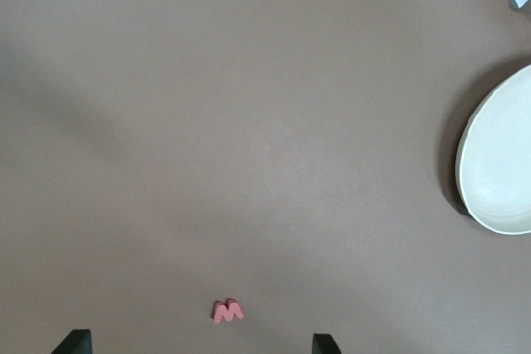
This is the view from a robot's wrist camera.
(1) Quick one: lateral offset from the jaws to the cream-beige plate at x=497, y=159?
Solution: 331 millimetres to the right, roughly.
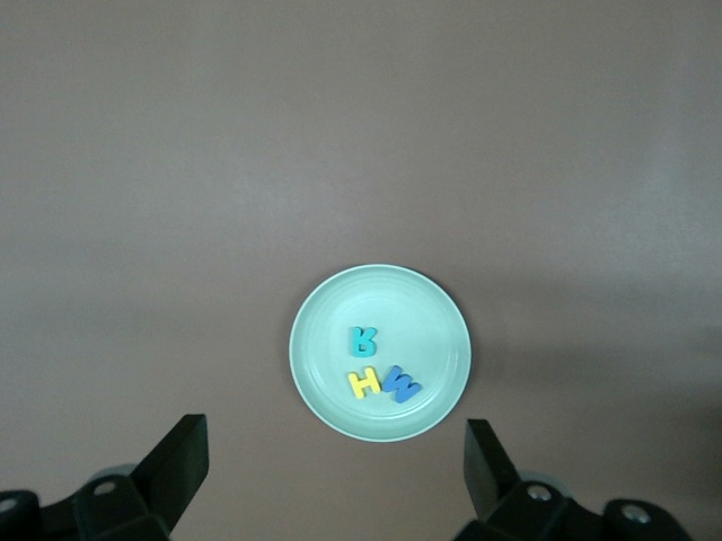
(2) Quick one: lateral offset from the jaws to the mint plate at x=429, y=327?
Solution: 82 millimetres to the right, roughly.
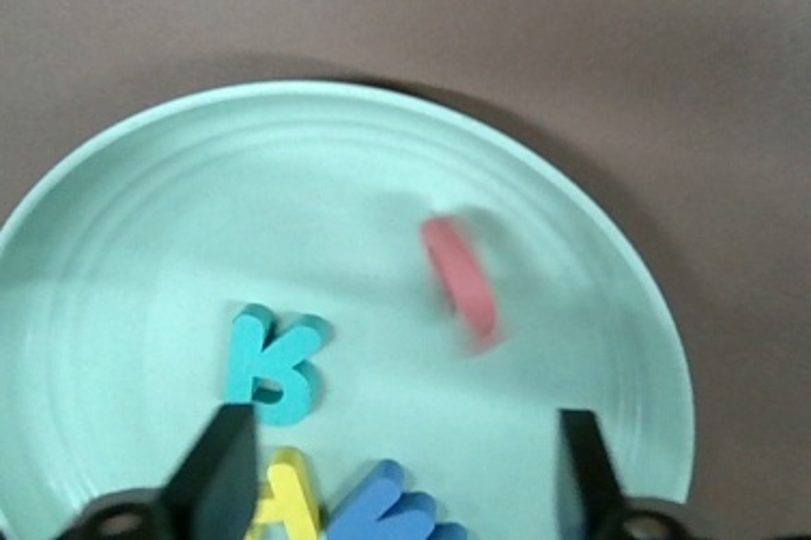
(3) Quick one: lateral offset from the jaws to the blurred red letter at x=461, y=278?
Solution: 11 millimetres to the right, roughly.
